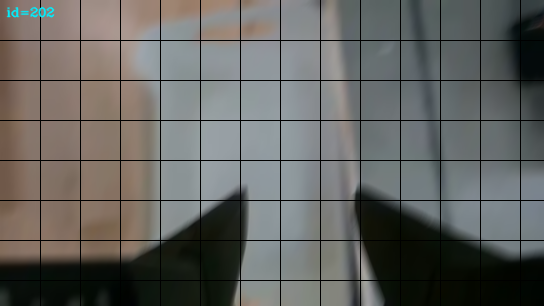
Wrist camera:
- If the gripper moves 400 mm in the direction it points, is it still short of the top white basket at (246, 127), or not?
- No
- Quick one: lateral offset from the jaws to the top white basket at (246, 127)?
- Left by 46 mm
